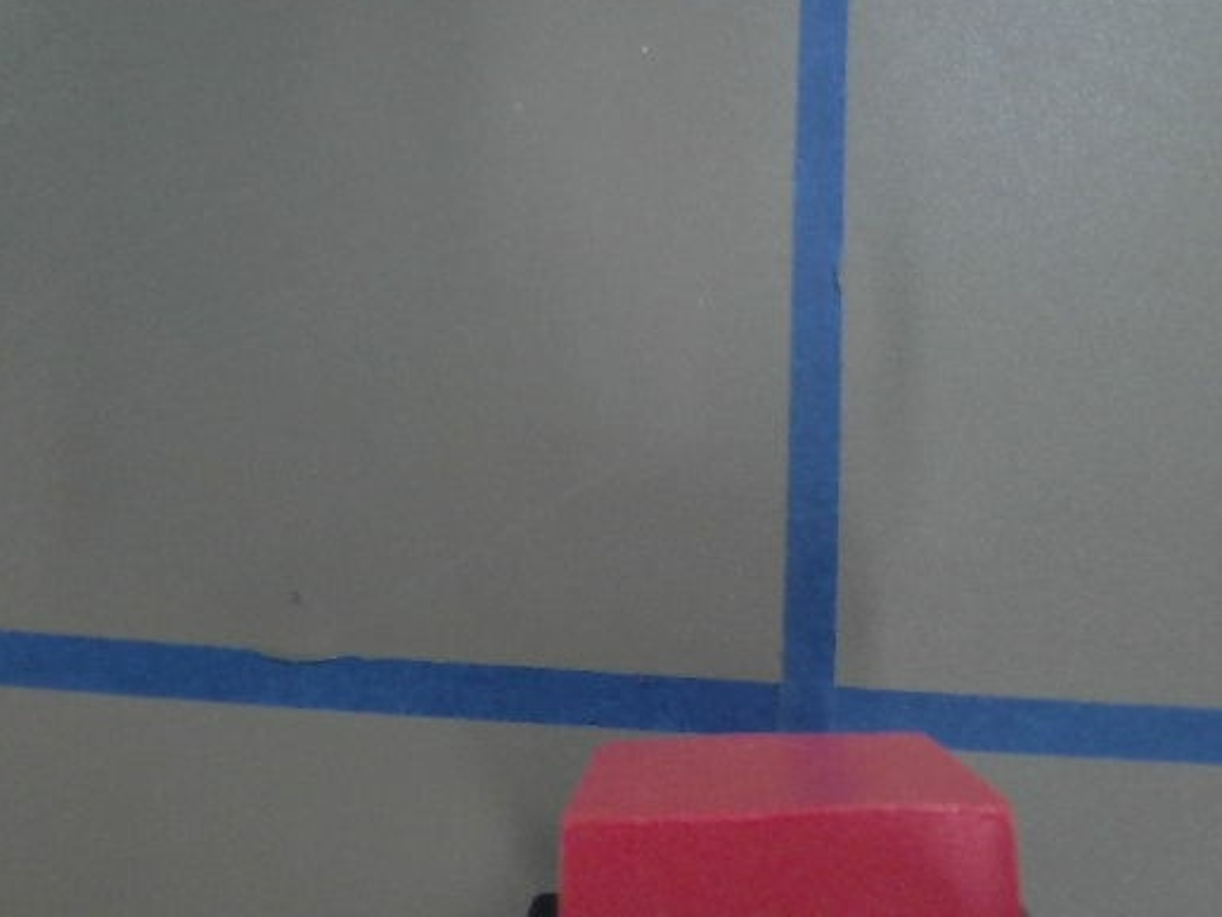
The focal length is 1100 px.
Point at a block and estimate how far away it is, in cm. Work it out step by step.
Position in the image: (699, 823)
Opposite edges: (564, 825), (1012, 825)
Apparent size = 1012 - 564 = 448 px
True size ≈ 5.2 cm
Distance = focal length × true size / apparent size = 1100 × 5.2 / 448 = 12.8 cm
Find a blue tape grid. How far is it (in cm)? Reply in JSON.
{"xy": [498, 693], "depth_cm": 20.6}
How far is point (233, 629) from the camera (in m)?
0.209
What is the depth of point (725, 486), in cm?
21.3
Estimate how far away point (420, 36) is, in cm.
23.0
